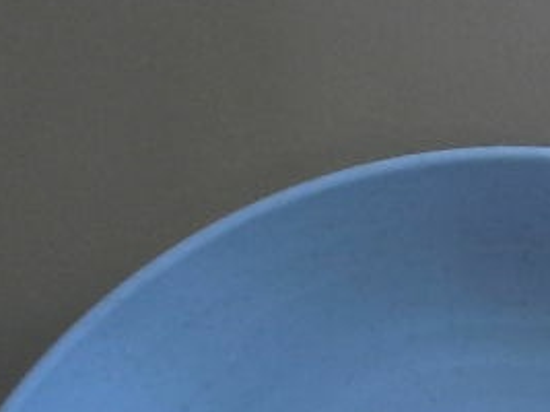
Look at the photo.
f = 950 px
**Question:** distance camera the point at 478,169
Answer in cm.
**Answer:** Close to 17.9 cm.

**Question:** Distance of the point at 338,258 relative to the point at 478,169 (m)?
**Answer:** About 0.033 m apart.

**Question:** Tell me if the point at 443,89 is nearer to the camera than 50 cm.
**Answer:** yes

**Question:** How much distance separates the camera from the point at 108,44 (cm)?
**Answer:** Somewhere near 22.8 cm.

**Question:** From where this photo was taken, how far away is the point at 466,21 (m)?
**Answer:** I'd estimate 0.214 m.

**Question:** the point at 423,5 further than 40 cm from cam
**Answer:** no

